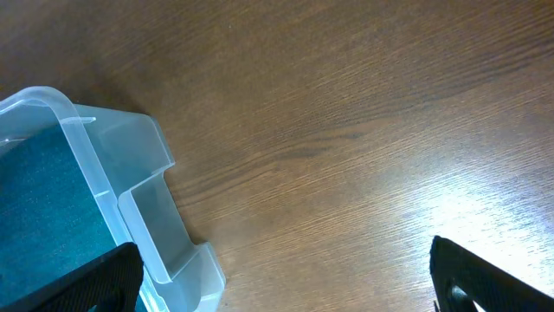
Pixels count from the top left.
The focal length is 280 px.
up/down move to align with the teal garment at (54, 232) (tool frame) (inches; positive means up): -4.0
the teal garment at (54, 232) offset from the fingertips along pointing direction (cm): 13.1
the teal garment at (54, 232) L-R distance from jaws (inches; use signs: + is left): +8.0
